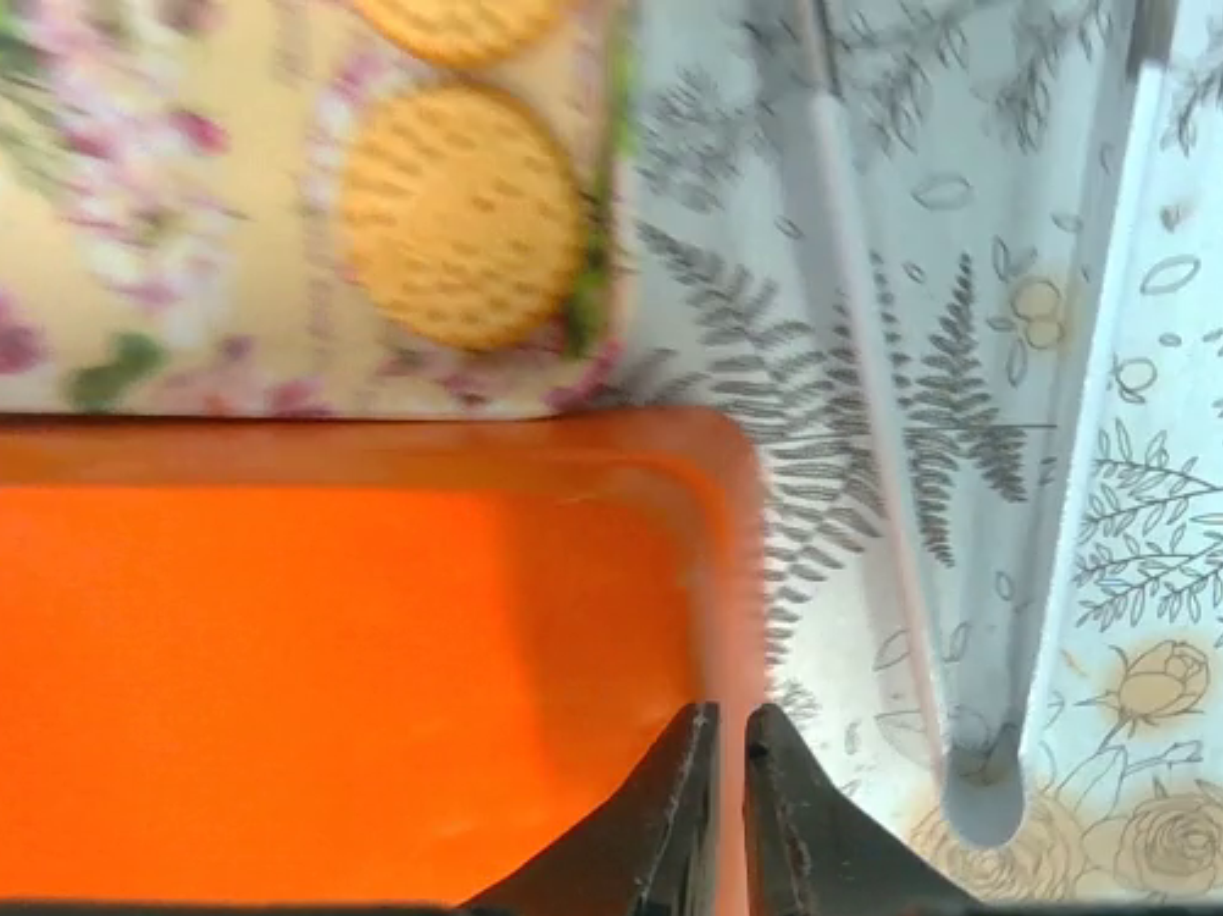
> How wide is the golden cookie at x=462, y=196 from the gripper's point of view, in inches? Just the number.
1.9
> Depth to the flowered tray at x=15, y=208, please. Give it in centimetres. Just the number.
22.3
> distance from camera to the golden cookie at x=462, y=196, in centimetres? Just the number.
19.8
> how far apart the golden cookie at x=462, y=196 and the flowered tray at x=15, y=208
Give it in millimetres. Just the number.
105
